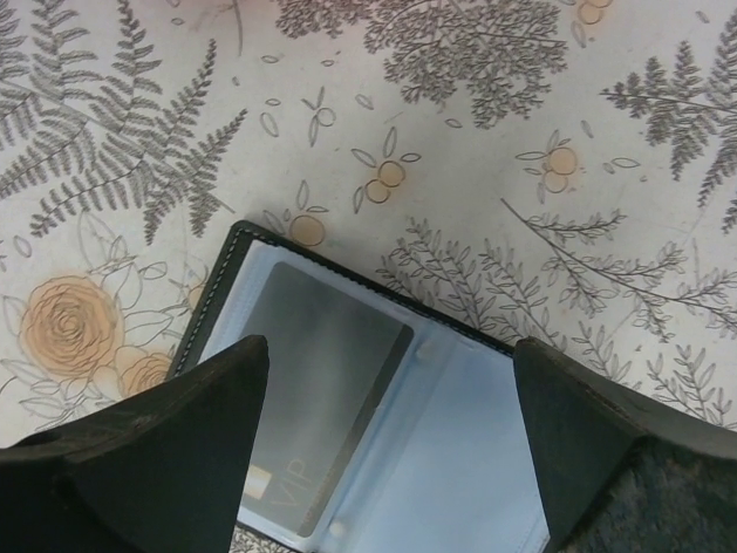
Query: Looking at this frame, how far are the fingertips from the dark grey card located at (338, 342) (m)?
Result: 0.03 metres
Query: In this picture, how far from the camera is the card holder located at (393, 477) (m)?
Result: 0.18 metres
